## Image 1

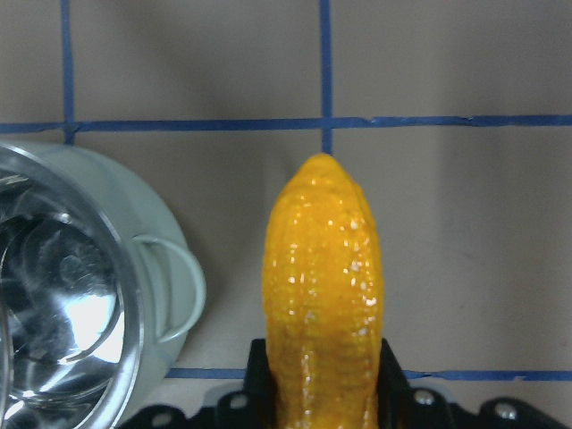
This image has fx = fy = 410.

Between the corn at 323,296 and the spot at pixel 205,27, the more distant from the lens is the spot at pixel 205,27.
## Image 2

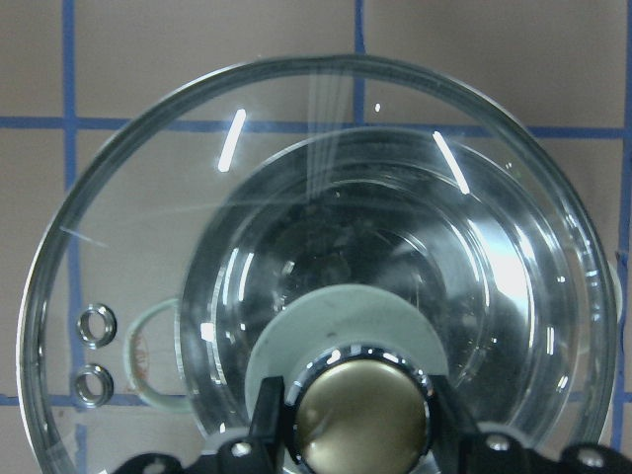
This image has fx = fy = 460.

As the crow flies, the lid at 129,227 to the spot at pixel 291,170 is 205 mm.
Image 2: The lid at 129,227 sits 385 mm from the camera.
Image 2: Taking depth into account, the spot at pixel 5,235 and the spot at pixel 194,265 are 249 mm apart.
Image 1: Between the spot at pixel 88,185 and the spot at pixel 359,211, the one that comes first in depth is the spot at pixel 359,211.
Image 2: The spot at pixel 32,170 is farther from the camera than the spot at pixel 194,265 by 143 mm.
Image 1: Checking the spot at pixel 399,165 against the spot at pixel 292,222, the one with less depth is the spot at pixel 292,222.
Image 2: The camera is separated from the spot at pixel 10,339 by 391 mm.
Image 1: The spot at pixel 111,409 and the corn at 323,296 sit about 211 mm from each other.
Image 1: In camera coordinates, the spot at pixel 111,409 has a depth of 262 mm.
